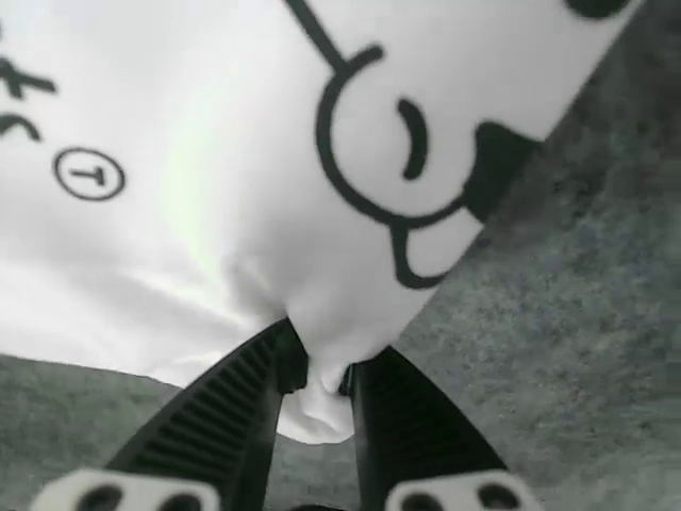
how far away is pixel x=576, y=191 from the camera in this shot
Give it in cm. Approximately 11.0 cm.
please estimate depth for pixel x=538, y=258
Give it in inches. Approximately 4.9 in.
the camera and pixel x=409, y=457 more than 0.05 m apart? Yes.
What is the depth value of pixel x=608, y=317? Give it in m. Approximately 0.140 m.
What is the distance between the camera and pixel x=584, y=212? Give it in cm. Approximately 11.5 cm.
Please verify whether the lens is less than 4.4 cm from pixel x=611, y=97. No.
